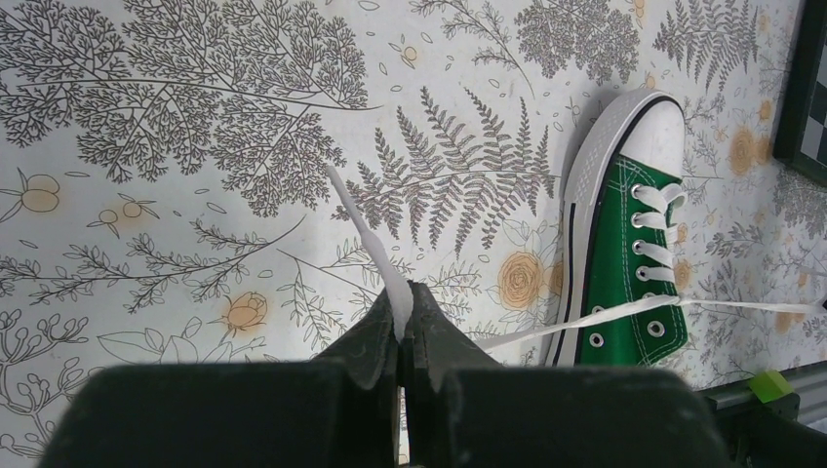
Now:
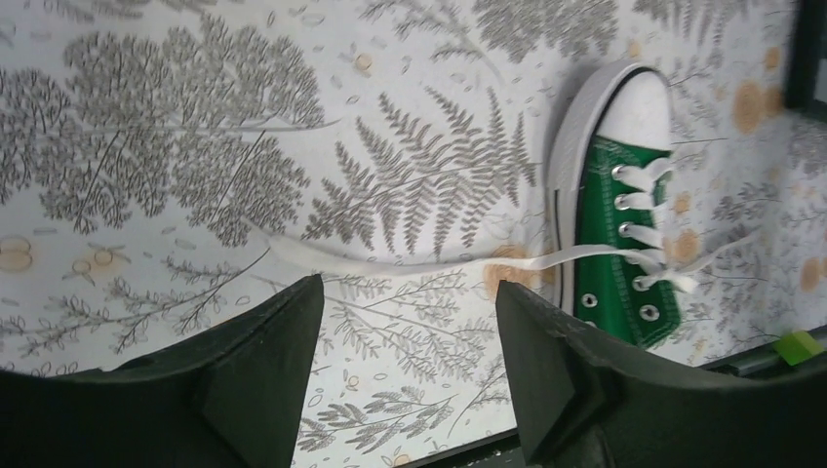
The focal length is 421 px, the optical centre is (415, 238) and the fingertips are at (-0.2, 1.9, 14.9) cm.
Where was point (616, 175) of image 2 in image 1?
[634, 194]
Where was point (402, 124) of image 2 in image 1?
[439, 119]
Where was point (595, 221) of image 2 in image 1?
[610, 236]
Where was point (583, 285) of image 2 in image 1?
[593, 297]
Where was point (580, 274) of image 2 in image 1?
[590, 286]
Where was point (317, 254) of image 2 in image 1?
[344, 237]
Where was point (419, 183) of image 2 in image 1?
[448, 180]
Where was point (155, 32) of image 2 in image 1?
out of view
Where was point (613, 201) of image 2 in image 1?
[629, 218]
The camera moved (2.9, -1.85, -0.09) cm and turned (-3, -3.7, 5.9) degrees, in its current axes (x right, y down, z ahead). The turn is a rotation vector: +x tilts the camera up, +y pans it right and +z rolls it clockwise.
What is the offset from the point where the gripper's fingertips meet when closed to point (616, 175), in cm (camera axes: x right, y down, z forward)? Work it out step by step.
Same point in image 1: (634, 194)
Lens distortion: small
With the camera's turn undone = (634, 194) rotated by (3, 3.7, -5.9) degrees = (665, 145)
Shift in x = 665 - 616 = 49 px
Pixels from centre = 665 - 415 = 250 px
Depth = (focal length * move right - pixels from centre * move ahead) / shift = (421 * 2.9 - 250 * (-0.09)) / 49 = (1220.9 - (-22.5)) / 49 = 1243.4 / 49 = 25.4 cm
Right of the camera = (x - centre x) * depth / focal length = (616 - 415) * 25.4 / 421 = 12.1 cm
Down from the camera = (y - centre y) * depth / focal length = (175 - 238) * 25.4 / 421 = -3.8 cm
Offset = (right, down, depth) - fingertips = (12.1, -3.8, 25.4) - (-0.2, 1.9, 14.9) = (12.3, -5.7, 10.5) cm
Is that point where the fingertips would close? no
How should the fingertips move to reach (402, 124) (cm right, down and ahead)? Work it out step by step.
Same point in image 1: (439, 119)
Lens distortion: small
With the camera's turn undone = (439, 119) rotated by (3, 3.7, -5.9) degrees = (453, 91)
Shift in x = 453 - 402 = 51 px
Pixels from centre = 453 - 415 = 38 px
Depth = (focal length * move right - pixels from centre * move ahead) / shift = (421 * 2.9 - 38 * (-0.09)) / 51 = (1220.9 - (-3.42)) / 51 = 1224.32 / 51 = 24.0 cm
Right of the camera = (x - centre x) * depth / focal length = (402 - 415) * 24.0 / 421 = -0.7 cm
Down from the camera = (y - centre y) * depth / focal length = (124 - 238) * 24.0 / 421 = -6.5 cm
Offset = (right, down, depth) - fingertips = (-0.7, -6.5, 24.0) - (-0.2, 1.9, 14.9) = (-0.5, -8.4, 9.1) cm
Is that point where the fingertips would close? no
